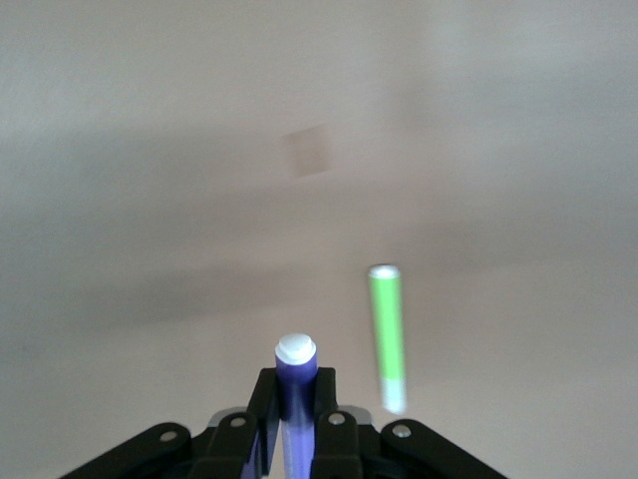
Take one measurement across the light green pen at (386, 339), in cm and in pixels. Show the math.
Physical size ≈ 2.2 cm
Edges: (375, 340), (403, 338)
Size in the image = √((403 - 375)² + (340 - 338)²) = 28 px
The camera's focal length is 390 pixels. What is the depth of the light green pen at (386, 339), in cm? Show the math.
Depth = focal length × physical size / size in the image = 390 × 2.2 / 28 = 30.6 cm
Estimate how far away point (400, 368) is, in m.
0.311
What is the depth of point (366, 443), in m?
0.112
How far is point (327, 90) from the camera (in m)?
0.239
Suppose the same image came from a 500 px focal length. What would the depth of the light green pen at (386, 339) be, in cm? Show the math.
Depth = focal length × physical size / size in the image = 500 × 2.2 / 28 = 39.3 cm
